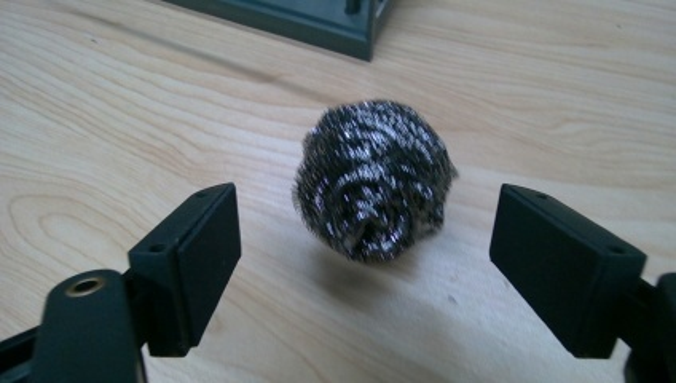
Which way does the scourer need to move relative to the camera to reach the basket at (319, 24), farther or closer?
Farther.

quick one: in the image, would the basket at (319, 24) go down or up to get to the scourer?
Down.

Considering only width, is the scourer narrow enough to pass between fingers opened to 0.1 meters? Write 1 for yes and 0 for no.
1

